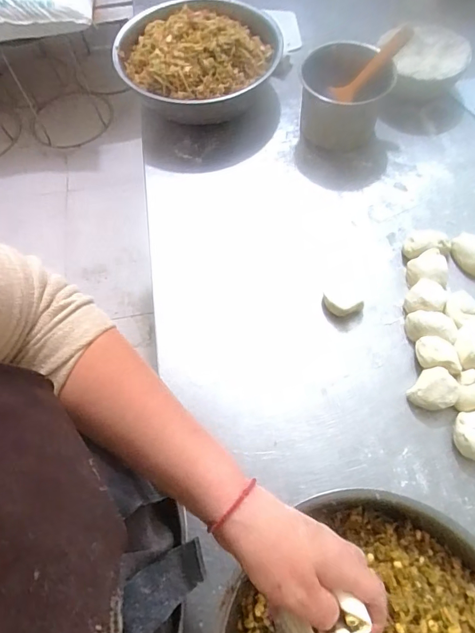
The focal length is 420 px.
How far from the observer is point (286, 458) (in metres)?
0.469

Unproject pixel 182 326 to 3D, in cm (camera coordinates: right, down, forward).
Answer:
(-8.5, 1.6, 65.7)

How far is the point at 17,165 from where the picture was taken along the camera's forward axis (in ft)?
5.627

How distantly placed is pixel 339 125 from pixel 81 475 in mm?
628

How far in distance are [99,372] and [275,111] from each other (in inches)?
22.59

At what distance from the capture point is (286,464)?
1.530ft

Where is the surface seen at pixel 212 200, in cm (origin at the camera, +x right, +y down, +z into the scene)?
(-4.0, -18.5, 67.3)

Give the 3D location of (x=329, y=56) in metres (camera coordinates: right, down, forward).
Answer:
(0.133, -0.378, 0.614)

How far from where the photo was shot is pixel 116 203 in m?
1.589

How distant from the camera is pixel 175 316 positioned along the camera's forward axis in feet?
2.158

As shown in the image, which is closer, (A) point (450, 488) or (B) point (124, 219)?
(A) point (450, 488)

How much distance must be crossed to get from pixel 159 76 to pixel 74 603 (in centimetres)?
66.3

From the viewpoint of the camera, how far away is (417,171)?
641 millimetres

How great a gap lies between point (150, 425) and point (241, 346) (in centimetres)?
33.2

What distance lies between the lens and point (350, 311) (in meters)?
0.528

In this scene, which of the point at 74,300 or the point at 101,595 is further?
the point at 74,300

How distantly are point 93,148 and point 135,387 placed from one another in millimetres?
1684

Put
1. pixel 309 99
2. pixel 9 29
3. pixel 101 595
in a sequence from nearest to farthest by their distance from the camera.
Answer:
pixel 101 595
pixel 309 99
pixel 9 29

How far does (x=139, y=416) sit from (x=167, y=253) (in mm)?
427

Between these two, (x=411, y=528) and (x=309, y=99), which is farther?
(x=309, y=99)

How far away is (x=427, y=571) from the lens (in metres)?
0.376

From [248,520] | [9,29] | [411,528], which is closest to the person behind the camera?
[248,520]

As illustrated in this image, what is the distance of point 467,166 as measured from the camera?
25.21 inches
